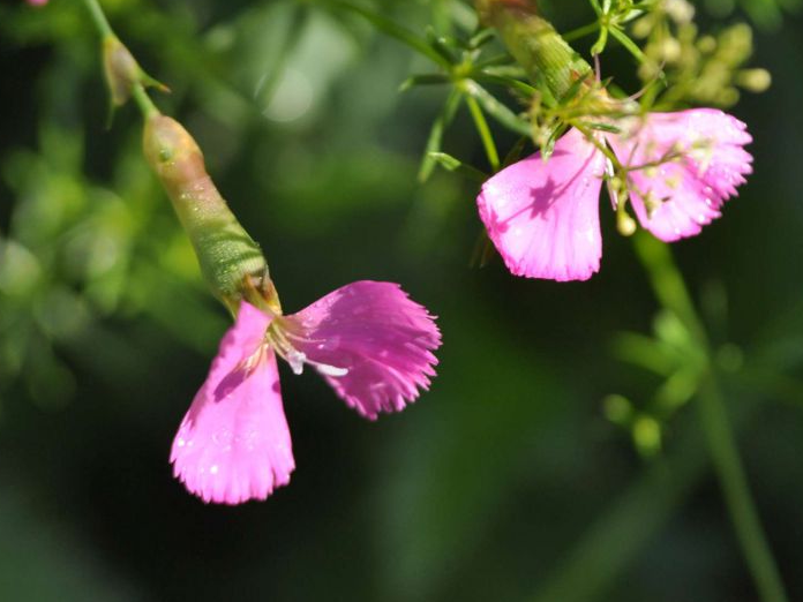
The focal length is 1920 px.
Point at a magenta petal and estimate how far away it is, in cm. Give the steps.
Pixel: (237, 422)
Edge pixels: (223, 501), (253, 307)
Apparent size = √((253 - 223)² + (501 - 307)²) = 196 px
True size ≈ 1.6 cm
Depth = focal length × true size / apparent size = 1920 × 1.6 / 196 = 15.7 cm
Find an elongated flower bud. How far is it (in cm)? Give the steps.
Pixel: (208, 218)
Edge pixels: (150, 117), (275, 313)
Apparent size = √((275 - 150)² + (313 - 117)²) = 232 px
True size ≈ 2.0 cm
Depth = focal length × true size / apparent size = 1920 × 2.0 / 232 = 16.6 cm
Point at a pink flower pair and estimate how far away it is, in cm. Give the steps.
Pixel: (651, 180)
Edge pixels: (489, 233), (750, 138)
Apparent size = √((750 - 489)² + (233 - 138)²) = 278 px
True size ≈ 2.2 cm
Depth = focal length × true size / apparent size = 1920 × 2.2 / 278 = 15.2 cm
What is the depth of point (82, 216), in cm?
24.4
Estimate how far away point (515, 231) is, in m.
0.149
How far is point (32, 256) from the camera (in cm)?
24.4
